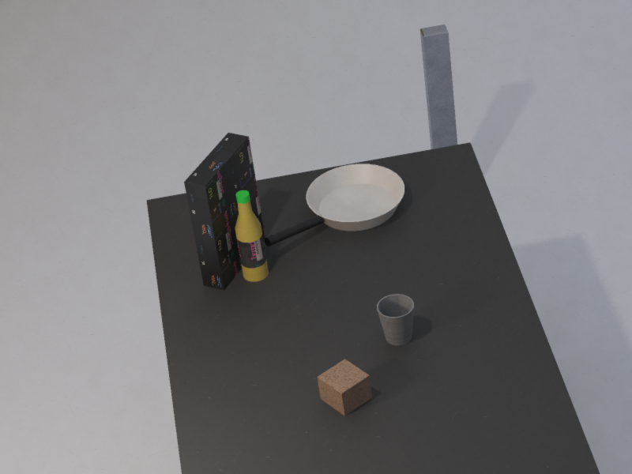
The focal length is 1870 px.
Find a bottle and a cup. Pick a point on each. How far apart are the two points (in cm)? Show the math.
Bottle: at (250, 240), depth ≈ 429.8 cm
Cup: at (396, 317), depth ≈ 406.6 cm
Offset across the image ≈ 36.7 cm
Depth offset = 429.8 - 406.6 = 23.2 cm
Distance = √(offset across the image² + depth offset²) = √(36.7² + 23.2²) = 43.4 cm
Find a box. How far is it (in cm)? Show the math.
Position in the image: (344, 387)
Edges: (323, 401), (365, 373)
Size in the image = √((365 - 323)² + (401 - 373)²) = 50 px
Physical size ≈ 11.2 cm
Distance from the camera = focal length · physical size / size in the image = 1870 · 11.2 / 50 = 418.9 cm
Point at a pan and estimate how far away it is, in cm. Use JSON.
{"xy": [349, 200], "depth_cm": 457.9}
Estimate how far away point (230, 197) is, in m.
4.294
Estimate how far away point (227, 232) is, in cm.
431.7
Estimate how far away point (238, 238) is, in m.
4.308
